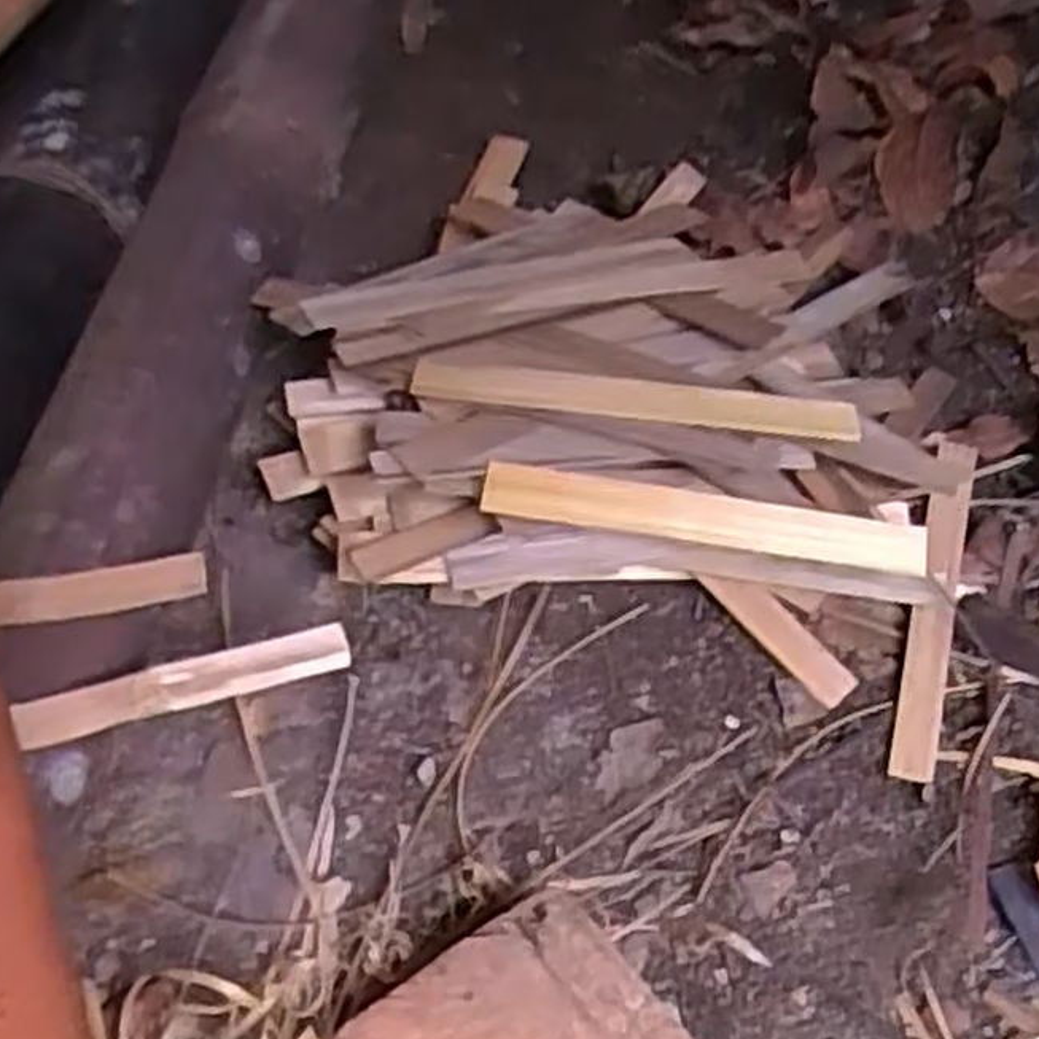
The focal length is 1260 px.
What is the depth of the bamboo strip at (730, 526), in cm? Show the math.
Opposite edges: (481, 486), (928, 553)
Actual size ~ 23.1 cm
Size in the image = sqrt((928 - 481)**2 + (553 - 486)**2) = 452 px
Depth = focal length * actual size / size in the image = 1260 * 23.1 / 452 = 64.4 cm
